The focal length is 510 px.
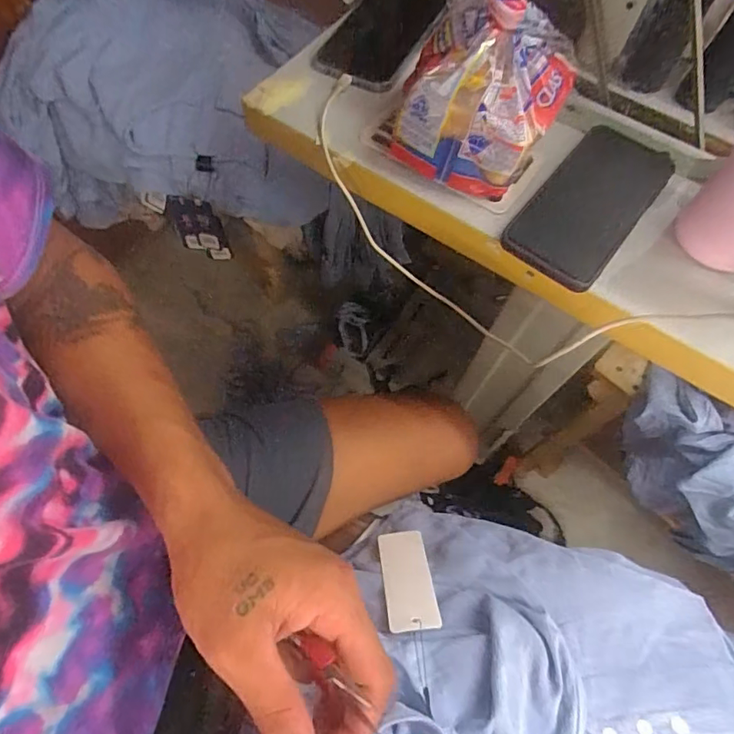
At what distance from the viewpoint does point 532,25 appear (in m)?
0.371

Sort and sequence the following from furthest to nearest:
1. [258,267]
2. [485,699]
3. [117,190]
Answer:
[258,267] > [117,190] > [485,699]

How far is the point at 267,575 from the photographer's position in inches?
9.69

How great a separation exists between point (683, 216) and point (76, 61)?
0.795 m

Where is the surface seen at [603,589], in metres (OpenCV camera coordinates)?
(0.219, 0.205, 0.481)

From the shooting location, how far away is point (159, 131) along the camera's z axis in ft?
2.386

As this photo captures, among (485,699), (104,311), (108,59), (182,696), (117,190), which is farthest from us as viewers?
(117,190)

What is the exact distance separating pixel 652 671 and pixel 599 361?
1.179ft

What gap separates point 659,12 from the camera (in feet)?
1.469

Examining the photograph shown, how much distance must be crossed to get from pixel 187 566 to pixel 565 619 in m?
0.358

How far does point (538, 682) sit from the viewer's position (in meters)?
0.417

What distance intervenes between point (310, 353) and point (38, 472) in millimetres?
888

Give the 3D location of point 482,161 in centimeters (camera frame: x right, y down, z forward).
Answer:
(8.9, -15.9, 39.3)

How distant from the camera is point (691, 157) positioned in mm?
450

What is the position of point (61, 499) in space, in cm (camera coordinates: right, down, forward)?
(-16.1, 6.9, 26.7)

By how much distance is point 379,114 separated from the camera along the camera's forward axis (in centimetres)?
45.4

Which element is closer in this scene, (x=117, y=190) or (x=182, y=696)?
(x=182, y=696)

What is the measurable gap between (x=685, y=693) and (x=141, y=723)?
421 millimetres

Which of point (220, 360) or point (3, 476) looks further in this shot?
point (220, 360)

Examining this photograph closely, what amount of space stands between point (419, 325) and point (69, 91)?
772mm

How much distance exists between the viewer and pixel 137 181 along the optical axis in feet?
2.570

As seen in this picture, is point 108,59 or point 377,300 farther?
point 377,300

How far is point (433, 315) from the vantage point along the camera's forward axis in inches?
45.52
